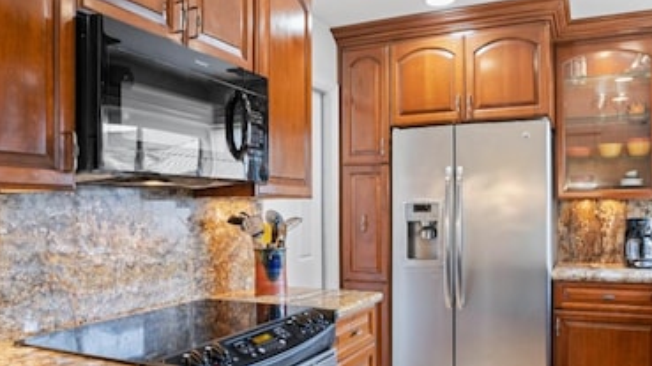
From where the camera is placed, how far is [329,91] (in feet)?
11.6

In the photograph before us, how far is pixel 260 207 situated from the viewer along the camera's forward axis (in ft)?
8.84

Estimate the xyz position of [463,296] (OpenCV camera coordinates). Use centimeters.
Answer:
(80, 65, 307)

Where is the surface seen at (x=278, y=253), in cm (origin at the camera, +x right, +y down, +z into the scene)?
(-20, 30, 232)

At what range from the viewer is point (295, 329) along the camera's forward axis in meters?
1.77

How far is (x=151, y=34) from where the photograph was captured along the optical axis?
162cm

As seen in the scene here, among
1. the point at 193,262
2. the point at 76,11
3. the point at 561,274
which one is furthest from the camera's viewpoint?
the point at 561,274

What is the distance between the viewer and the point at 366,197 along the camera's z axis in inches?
135

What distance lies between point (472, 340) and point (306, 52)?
1.85m

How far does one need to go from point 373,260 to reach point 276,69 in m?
1.55

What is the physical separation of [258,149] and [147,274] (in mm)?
625

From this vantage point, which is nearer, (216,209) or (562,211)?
(216,209)

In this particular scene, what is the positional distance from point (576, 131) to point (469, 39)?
93 centimetres

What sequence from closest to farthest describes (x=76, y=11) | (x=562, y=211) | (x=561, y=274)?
(x=76, y=11) < (x=561, y=274) < (x=562, y=211)

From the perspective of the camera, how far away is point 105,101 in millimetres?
1470

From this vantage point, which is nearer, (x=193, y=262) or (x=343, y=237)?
(x=193, y=262)

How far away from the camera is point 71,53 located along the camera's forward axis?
4.76ft

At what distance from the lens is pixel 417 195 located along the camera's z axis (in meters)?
3.21

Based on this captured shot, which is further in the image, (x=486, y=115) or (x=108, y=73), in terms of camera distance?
(x=486, y=115)

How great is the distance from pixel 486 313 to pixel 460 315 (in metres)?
0.15

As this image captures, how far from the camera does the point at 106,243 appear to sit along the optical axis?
1911 millimetres

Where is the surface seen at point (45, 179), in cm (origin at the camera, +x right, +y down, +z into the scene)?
(-69, -1, 138)

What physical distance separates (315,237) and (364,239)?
0.33m
